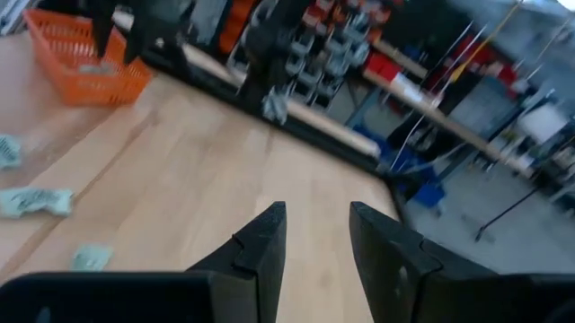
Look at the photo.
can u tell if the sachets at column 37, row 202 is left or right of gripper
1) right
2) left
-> 2)
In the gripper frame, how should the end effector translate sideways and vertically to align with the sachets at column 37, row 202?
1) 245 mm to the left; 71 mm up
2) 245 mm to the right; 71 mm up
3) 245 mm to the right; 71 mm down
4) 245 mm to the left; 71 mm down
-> 4)
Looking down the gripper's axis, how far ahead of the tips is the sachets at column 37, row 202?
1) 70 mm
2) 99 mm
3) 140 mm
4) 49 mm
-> 3)
